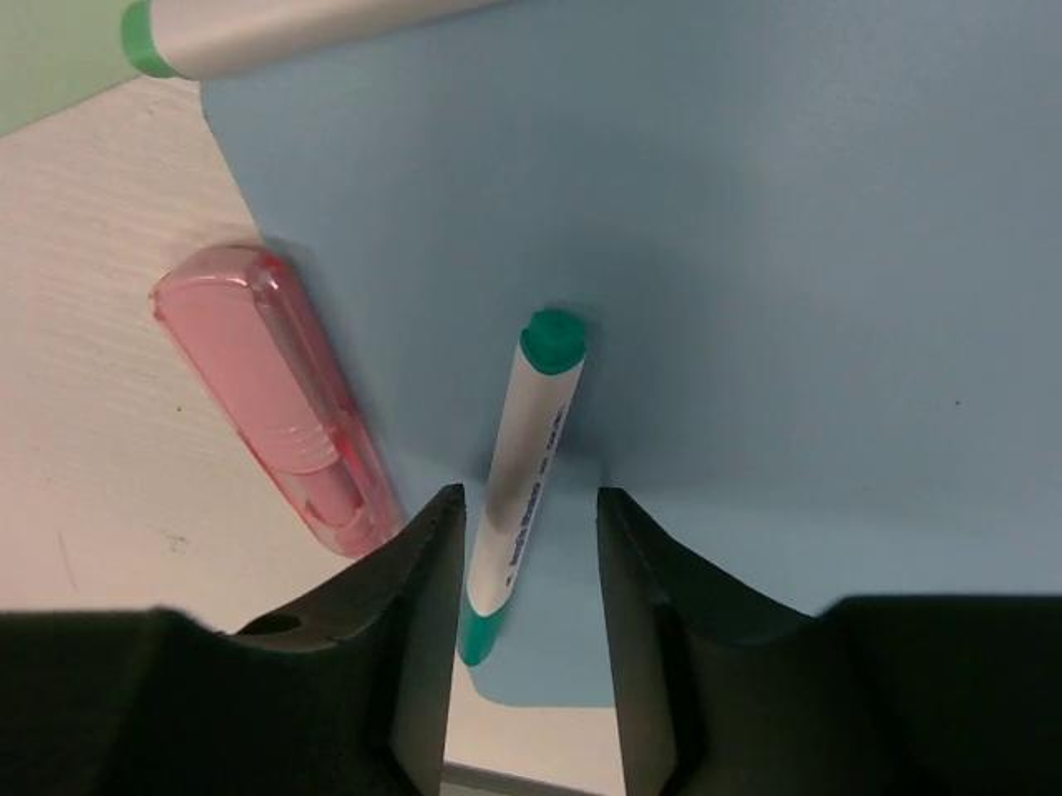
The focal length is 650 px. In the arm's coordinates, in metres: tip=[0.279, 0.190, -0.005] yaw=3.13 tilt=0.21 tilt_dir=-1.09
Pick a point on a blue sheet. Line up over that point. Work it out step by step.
Blue sheet: at (790, 203)
Spot straight below the gripper: (531, 500)
Error right in the picture ≈ 0.044 m
Error up in the picture ≈ 0.070 m
Picture right, in the arm's axes = (cos(yaw), sin(yaw)) = (cos(3.13), sin(3.13)) = (-1.000, 0.012)
Picture up, in the arm's axes = (-sin(yaw), cos(yaw)) = (-0.012, -1.000)
Move = error right × picture right + error up × picture up = 0.044 × (-1.000, 0.012) + 0.070 × (-0.012, -1.000) = (-0.045, -0.069) m
New position = tip + move = (0.279, 0.190) + (-0.045, -0.069) = (0.234, 0.121) m
Length of the move = √((-0.045)² + (-0.069)²) = 0.082 m
Lined up to begin with (within 0.02 m)? 0.082 ≥ 0.02, so no
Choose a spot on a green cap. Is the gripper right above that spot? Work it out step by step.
Green cap: at (555, 335)
Spot straight below the gripper: (531, 500)
Error right in the picture ≈ 0.005 m
Error up in the picture ≈ 0.045 m
Picture right, in the arm's axes = (cos(yaw), sin(yaw)) = (cos(3.13), sin(3.13)) = (-1.000, 0.012)
Picture up, in the arm's axes = (-sin(yaw), cos(yaw)) = (-0.012, -1.000)
Move = error right × picture right + error up × picture up = 0.005 × (-1.000, 0.012) + 0.045 × (-0.012, -1.000) = (-0.006, -0.045) m
New position = tip + move = (0.279, 0.190) + (-0.006, -0.045) = (0.273, 0.145) m
Length of the move = √((-0.006)² + (-0.045)²) = 0.045 m
Lined up (within 0.02 m)? 0.045 ≥ 0.02, so no
